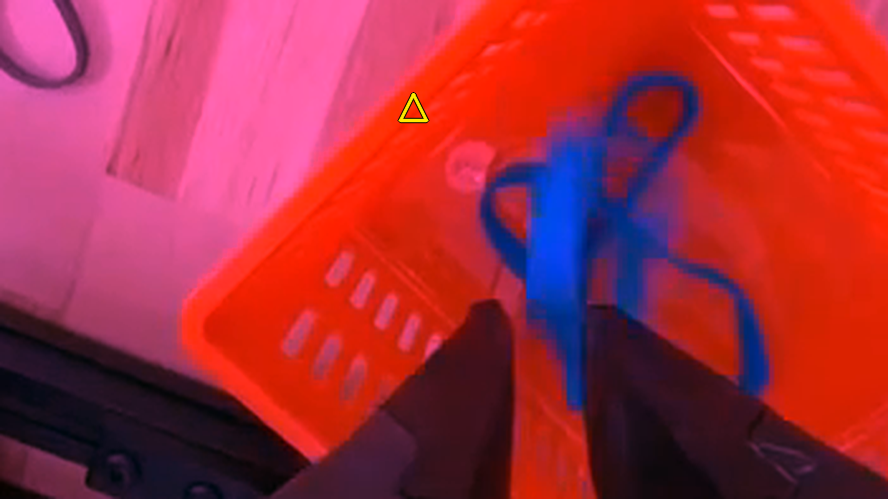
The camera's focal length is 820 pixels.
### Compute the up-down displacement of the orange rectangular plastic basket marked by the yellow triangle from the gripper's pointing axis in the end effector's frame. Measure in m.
0.026 m up.

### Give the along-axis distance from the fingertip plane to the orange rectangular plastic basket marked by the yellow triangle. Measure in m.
0.023 m.

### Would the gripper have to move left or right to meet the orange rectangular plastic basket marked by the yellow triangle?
Left.

